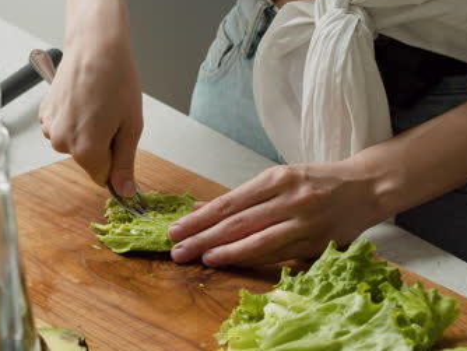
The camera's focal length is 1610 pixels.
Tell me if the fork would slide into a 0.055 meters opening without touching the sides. yes
